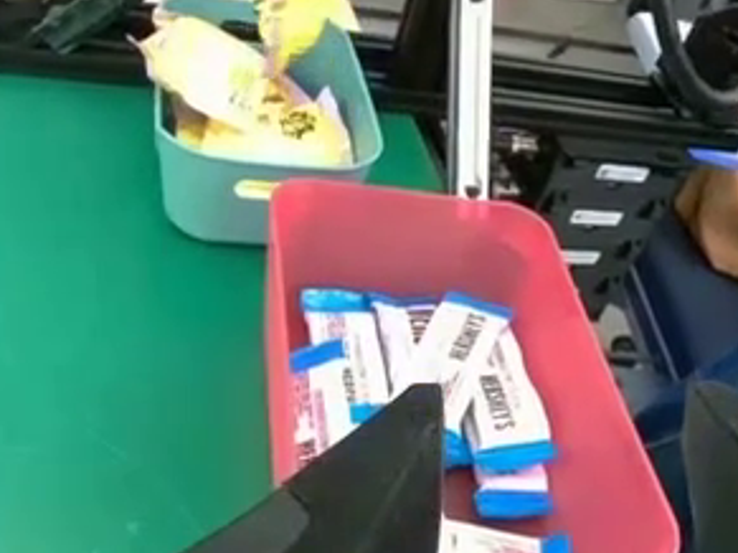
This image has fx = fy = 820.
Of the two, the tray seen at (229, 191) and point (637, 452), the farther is the tray seen at (229, 191).
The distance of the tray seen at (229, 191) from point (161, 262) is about 5.0 centimeters.
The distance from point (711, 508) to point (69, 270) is 33.8 centimeters.
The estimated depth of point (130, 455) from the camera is 31.8 centimeters.
